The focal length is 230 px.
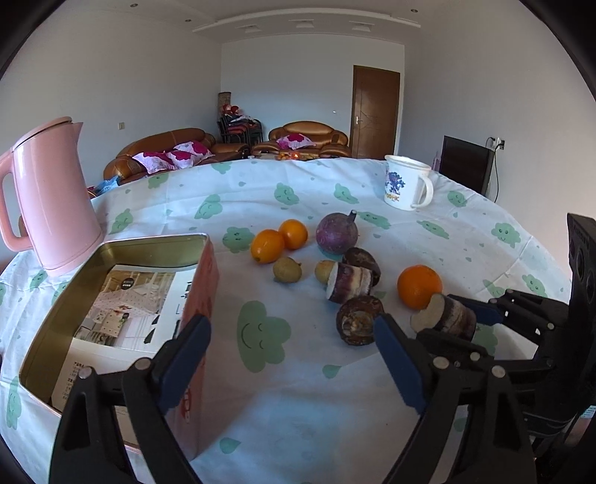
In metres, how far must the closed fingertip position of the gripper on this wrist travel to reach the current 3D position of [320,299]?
0.085

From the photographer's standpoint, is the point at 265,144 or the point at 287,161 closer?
the point at 287,161

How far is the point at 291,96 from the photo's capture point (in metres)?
3.508

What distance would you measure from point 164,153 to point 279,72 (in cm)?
281.9

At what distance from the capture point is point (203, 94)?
3.131 metres

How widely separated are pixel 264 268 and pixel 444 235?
12.22 inches

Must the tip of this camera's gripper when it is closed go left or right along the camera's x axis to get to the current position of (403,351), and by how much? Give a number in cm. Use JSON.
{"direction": "right", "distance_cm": 4.5}

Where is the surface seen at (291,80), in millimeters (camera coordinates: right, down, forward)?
(-12, -3244, 3325)

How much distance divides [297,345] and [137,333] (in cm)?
14.3

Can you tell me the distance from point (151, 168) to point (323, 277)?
2373mm

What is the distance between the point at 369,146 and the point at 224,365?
4.500 meters

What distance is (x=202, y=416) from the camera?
0.115 m

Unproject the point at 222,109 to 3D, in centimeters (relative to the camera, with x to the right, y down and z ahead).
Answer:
(-132.3, -276.9, 355.1)

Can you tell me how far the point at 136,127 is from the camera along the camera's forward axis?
2.073m

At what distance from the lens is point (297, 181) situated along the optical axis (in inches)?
17.35

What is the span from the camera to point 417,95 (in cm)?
252.7

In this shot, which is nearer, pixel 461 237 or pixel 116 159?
pixel 461 237

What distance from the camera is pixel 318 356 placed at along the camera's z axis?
0.159 meters

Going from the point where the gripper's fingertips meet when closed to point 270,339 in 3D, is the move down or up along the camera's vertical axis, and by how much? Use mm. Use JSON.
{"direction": "down", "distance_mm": 32}

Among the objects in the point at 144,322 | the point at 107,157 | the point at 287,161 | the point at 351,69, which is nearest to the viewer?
the point at 144,322

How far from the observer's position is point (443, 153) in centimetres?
156.3

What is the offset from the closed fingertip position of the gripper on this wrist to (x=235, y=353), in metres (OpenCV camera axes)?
(-0.043, 0.041, 0.029)

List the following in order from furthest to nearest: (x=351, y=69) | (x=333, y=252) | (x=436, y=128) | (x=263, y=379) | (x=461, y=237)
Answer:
1. (x=351, y=69)
2. (x=436, y=128)
3. (x=461, y=237)
4. (x=333, y=252)
5. (x=263, y=379)

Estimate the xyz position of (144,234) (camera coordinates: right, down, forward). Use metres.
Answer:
(-0.231, -0.032, 0.302)

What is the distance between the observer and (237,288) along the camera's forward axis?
0.220 m

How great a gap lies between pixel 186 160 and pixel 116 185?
149.1 centimetres

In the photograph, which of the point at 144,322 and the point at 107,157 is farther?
the point at 107,157
